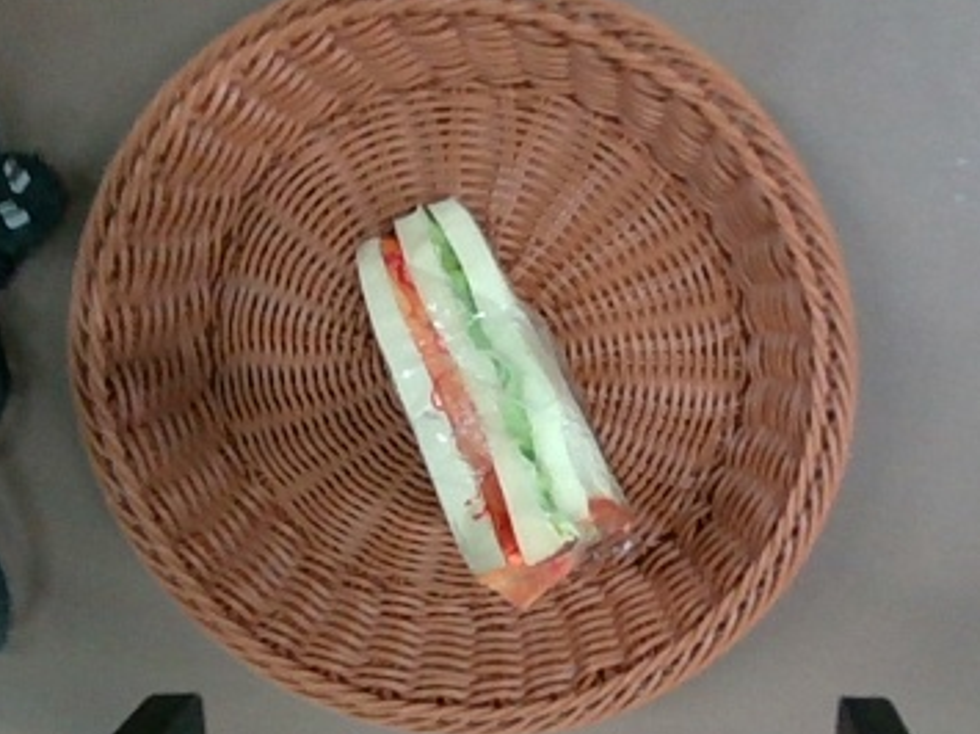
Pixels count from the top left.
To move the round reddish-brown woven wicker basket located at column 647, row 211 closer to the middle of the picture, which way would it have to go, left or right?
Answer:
left
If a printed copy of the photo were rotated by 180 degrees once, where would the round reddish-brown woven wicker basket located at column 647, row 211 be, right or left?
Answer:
left
